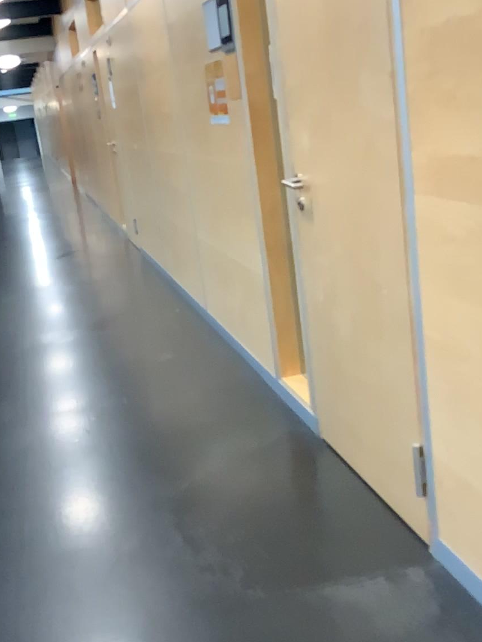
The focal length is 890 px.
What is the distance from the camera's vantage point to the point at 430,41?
6.75ft

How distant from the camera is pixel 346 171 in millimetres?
2713

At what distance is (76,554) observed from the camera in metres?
2.86

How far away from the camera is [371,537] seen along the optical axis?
8.96ft

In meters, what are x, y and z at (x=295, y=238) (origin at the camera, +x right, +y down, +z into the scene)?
(0.21, -0.32, 3.46)

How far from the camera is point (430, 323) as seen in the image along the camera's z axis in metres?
2.36

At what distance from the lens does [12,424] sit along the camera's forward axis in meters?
4.13

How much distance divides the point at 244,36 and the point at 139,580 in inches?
89.0

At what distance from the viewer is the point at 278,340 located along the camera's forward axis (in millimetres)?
3897

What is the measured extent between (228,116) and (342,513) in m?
2.01

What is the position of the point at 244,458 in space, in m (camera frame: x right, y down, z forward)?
(0.02, 0.53, 3.46)

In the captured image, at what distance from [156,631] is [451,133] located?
1.49m

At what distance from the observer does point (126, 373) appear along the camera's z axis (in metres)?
4.67

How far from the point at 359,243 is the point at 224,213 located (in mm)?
1780

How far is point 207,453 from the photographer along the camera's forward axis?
3.54 metres

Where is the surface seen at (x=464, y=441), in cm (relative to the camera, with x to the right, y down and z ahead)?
(57, 31, 228)
